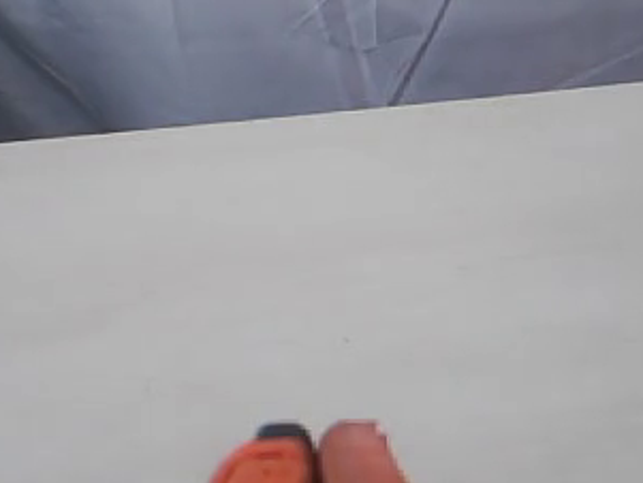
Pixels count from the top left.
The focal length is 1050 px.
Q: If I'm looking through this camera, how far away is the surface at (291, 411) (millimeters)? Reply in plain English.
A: The z-distance from the camera to the surface at (291, 411) is 436 mm.
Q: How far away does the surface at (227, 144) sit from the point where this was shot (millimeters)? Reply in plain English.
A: The surface at (227, 144) lies at roughly 671 mm from the camera.
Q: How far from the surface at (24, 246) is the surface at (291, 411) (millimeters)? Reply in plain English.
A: The real-world distance between the surface at (291, 411) and the surface at (24, 246) is approximately 209 mm.
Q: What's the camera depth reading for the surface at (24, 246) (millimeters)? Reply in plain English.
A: The camera's distance to the surface at (24, 246) comes out to 568 mm.
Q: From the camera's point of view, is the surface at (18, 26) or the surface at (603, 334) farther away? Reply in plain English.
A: Given the surface at (603, 334) and the surface at (18, 26), the farther one from the lens is the surface at (18, 26).
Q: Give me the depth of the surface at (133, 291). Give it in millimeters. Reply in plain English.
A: In camera coordinates, the surface at (133, 291) has a depth of 523 mm.
